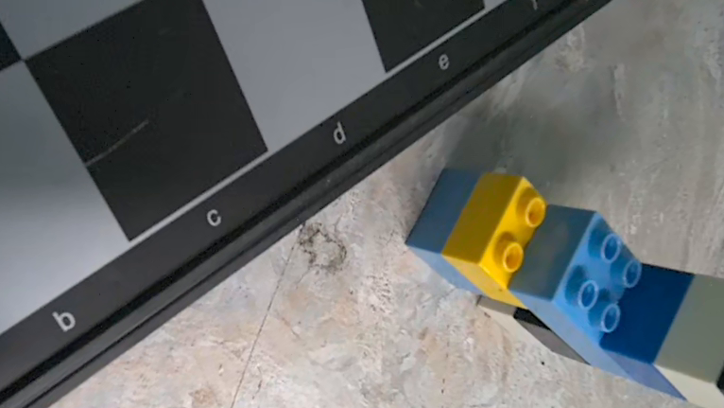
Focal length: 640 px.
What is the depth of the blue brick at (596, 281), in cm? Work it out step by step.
True size ≈ 3.5 cm
Edge pixels: (553, 330), (626, 248)
Size in pixels = √((626 − 553)² + (330 − 248)²) = 110 px
Depth = focal length × true size / size in pixels = 640 × 3.5 / 110 = 20.4 cm
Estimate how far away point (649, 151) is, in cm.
30.6
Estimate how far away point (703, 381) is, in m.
0.20
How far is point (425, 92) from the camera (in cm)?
17.7
